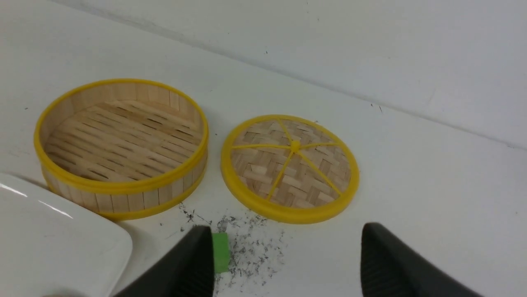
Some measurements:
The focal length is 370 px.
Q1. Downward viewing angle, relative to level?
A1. approximately 43 degrees

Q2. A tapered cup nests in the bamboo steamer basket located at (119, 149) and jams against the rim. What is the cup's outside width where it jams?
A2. approximately 21.2 cm

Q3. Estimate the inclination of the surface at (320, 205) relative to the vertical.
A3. approximately 79 degrees

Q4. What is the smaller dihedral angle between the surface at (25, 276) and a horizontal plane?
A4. approximately 1 degree

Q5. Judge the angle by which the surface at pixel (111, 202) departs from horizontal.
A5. approximately 88 degrees

